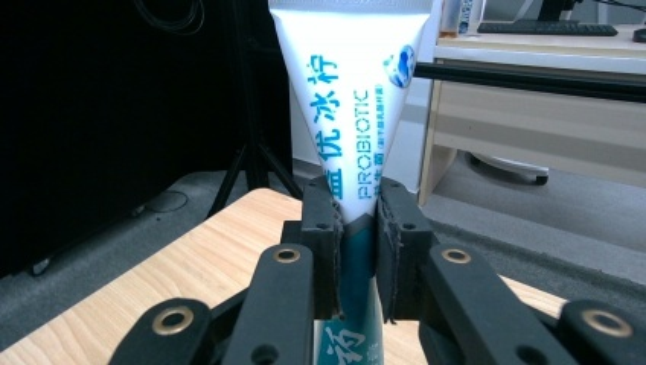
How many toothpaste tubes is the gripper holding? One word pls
One
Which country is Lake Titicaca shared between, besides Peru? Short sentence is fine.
Lake Titicaca is shared between Peru and Bolivia.
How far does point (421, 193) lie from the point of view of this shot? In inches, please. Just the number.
59.1
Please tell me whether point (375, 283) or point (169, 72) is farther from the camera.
point (169, 72)
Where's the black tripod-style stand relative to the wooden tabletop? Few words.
behind the tabletop
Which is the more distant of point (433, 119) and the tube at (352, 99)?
point (433, 119)
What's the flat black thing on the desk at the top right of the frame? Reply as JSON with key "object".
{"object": "keyboard"}
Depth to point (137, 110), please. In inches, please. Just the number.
51.1
